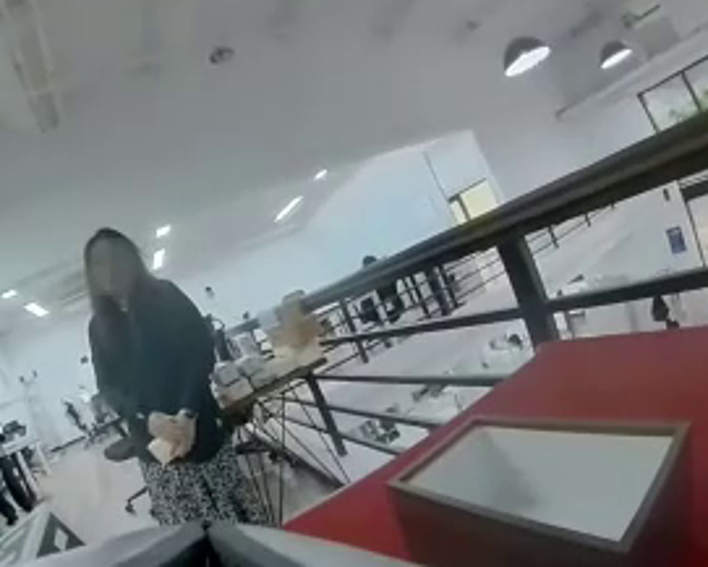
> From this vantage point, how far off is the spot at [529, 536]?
In camera coordinates, the spot at [529, 536] has a depth of 0.23 meters.
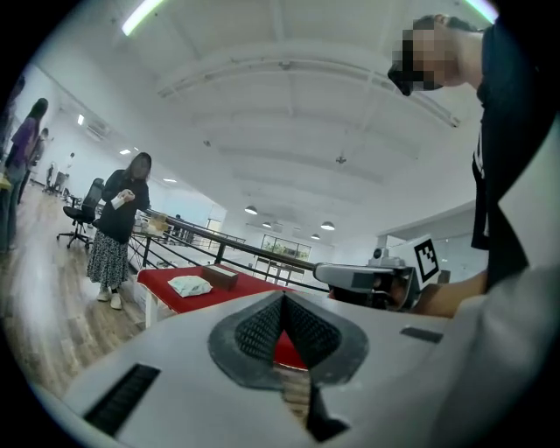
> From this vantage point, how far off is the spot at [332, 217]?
In camera coordinates, the spot at [332, 217] has a depth of 6.22 meters.
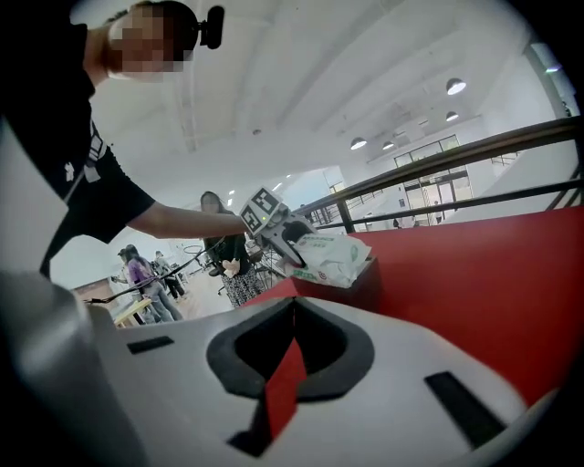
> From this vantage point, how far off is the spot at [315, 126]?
In camera coordinates, the spot at [315, 126] has a depth of 3.90 meters.
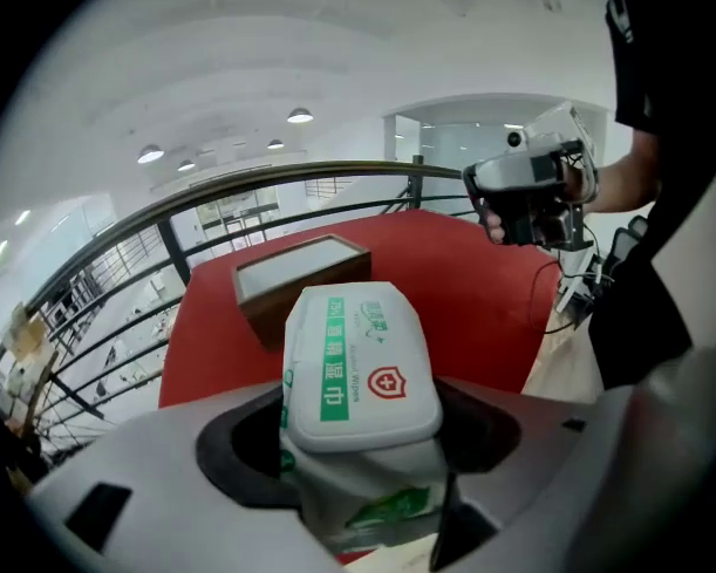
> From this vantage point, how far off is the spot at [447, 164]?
In camera coordinates, the spot at [447, 164] has a depth of 3.41 meters.
